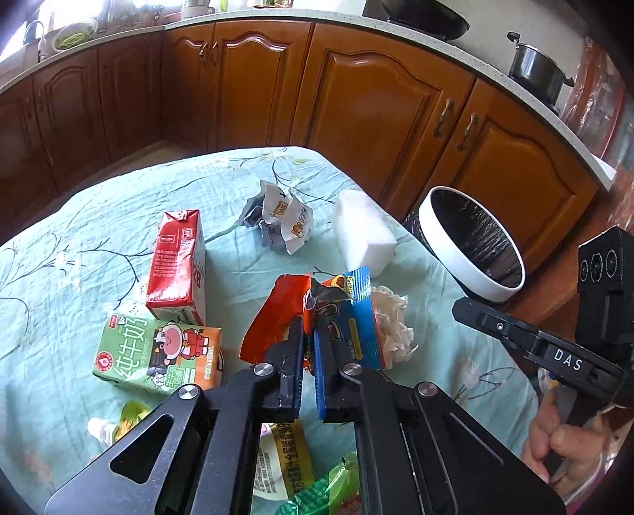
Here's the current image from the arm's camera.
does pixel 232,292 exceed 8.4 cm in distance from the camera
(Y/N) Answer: Y.
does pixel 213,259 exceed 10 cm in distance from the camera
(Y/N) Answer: Y.
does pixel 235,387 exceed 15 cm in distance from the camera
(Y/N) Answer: N.
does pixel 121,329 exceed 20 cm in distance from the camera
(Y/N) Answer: N.
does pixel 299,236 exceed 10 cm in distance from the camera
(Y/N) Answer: Y.
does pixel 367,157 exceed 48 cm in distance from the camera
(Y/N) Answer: Y.
